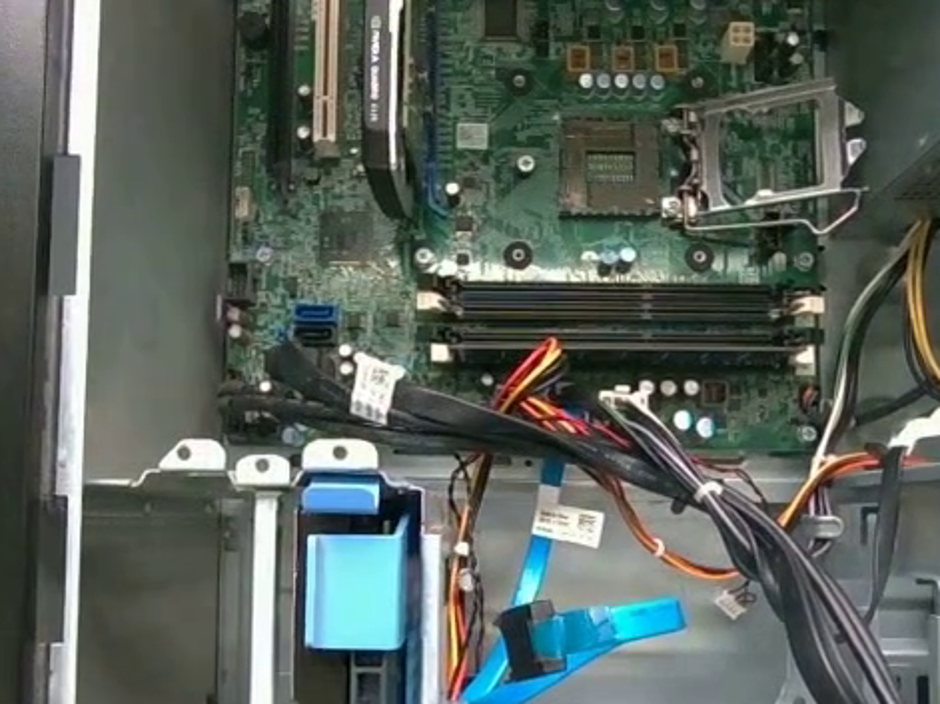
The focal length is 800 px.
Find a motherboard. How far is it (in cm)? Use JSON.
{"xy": [466, 158], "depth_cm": 32.9}
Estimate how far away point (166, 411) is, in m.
0.259
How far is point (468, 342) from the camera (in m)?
0.317
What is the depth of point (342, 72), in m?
0.323
